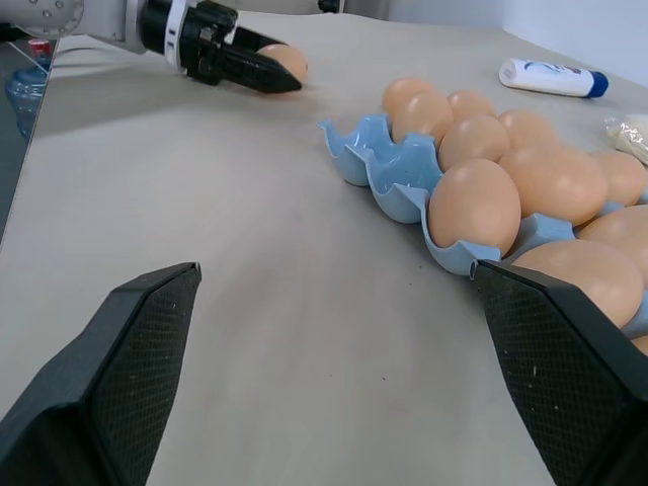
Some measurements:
Between point [422, 311] and point [434, 439], how far is it, in millimeters? Digits only. 62
Between point [426, 379] and point [201, 16], how far is it, in millimeters? Digits only. 313
Between point [66, 102] and point [404, 441], how far is it, in millimeters? Digits only. 331
Along the viewing direction, how far away is point [434, 439], in millimeters? Digits only. 136
